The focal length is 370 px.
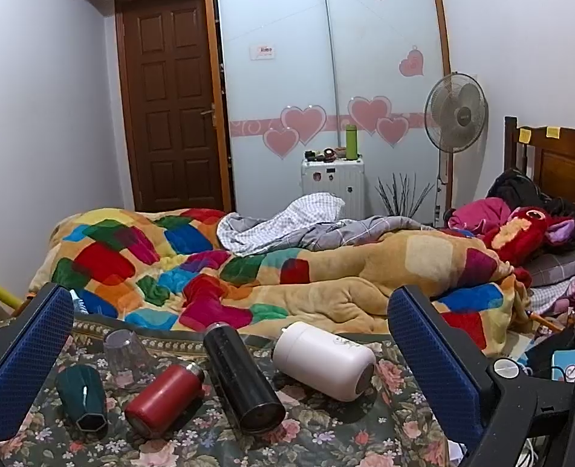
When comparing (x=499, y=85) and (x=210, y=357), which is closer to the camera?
(x=210, y=357)

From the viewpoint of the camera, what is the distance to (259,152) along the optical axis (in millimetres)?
2345

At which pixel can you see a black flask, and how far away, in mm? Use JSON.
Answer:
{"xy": [242, 383], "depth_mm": 464}

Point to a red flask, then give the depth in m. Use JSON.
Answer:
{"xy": [164, 398], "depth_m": 0.443}

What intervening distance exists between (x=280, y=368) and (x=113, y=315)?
491 mm

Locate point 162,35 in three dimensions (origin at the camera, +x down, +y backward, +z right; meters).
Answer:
(-1.588, -2.591, -0.974)

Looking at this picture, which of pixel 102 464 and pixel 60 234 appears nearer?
pixel 102 464

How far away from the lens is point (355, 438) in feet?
1.409

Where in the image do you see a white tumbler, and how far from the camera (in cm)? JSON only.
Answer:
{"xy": [324, 359], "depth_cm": 48.4}

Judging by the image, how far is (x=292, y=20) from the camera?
6.770 ft

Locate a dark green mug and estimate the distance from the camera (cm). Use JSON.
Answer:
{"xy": [82, 398], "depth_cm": 42.1}

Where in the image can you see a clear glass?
[124, 356]

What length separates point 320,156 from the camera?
84.10 inches

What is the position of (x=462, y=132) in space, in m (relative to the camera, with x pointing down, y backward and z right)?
(-0.495, -1.781, 0.944)

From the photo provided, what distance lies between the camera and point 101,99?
2.557m

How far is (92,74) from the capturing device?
2.393 m

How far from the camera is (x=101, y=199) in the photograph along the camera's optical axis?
2.594 meters

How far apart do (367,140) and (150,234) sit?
160.4 centimetres

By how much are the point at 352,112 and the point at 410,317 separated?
2318 millimetres

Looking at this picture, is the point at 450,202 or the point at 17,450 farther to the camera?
the point at 450,202

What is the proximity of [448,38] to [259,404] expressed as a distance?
2.467 metres

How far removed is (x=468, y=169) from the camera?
2.146 m
